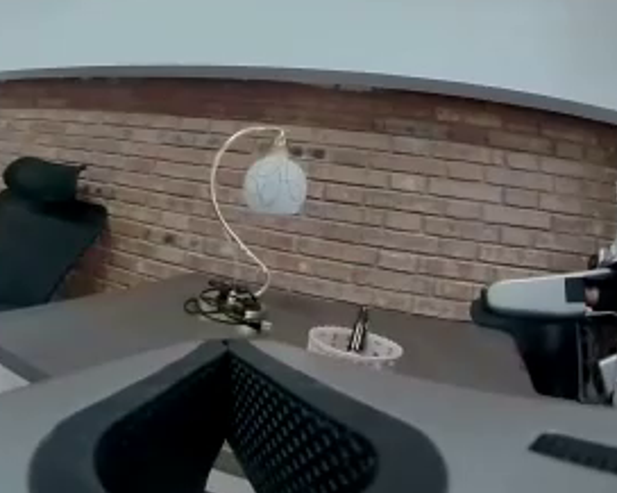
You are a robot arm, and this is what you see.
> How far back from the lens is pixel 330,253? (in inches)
The depth is 43.3 inches.
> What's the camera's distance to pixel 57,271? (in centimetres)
Pixel 57,271 sits about 92.2 centimetres away.
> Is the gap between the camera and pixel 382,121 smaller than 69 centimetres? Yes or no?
No.
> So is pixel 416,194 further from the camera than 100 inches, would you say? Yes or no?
No.
